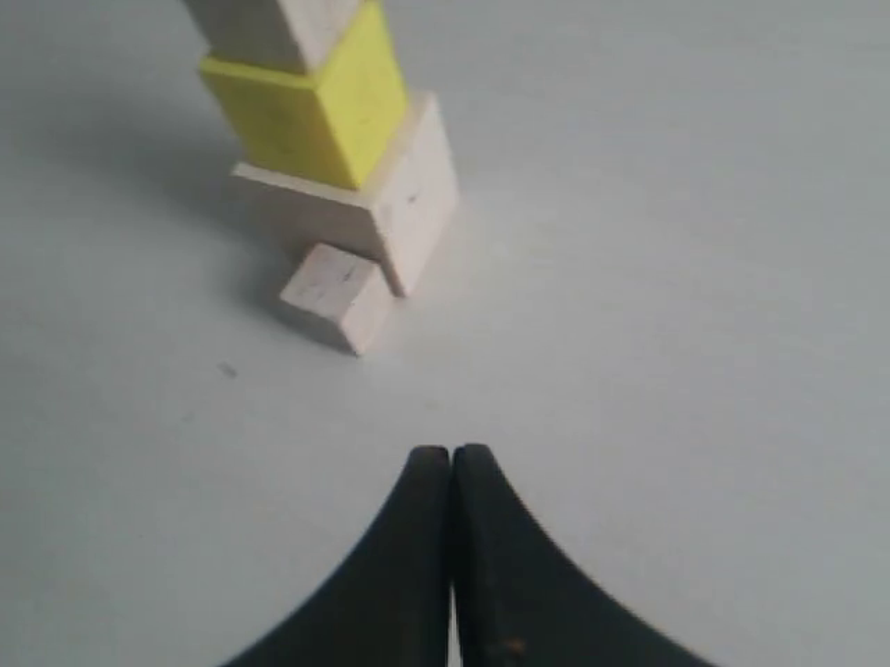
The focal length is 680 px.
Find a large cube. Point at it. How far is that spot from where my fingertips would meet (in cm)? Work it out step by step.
Where the fingertips would meet: at (451, 497), depth: about 12.0 cm
Large cube: at (391, 223), depth: about 33.8 cm
Forward = object depth - fingertip depth = 33.8 - 12.0 = 21.8 cm
Right of the fingertips: about -2.7 cm
Down from the fingertips: about -7.4 cm
Distance = sqrt(forward^2 + right^2 + down^2) = sqrt(21.8^2 + (-2.7)^2 + (-7.4)^2) = 23.2 cm
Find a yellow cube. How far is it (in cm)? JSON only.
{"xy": [323, 125], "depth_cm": 29.3}
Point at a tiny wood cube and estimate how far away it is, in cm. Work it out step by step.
Location: (338, 295)
Edge pixels: (296, 272), (381, 323)
Apparent size = sqrt((381 - 296)^2 + (323 - 272)^2) = 99 px
Real size: about 5.3 cm
Depth = focal length * real size / apparent size = 680 * 5.3 / 99 = 36.4 cm
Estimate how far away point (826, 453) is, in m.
0.307
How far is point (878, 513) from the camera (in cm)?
29.1
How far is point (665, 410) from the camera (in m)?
0.328
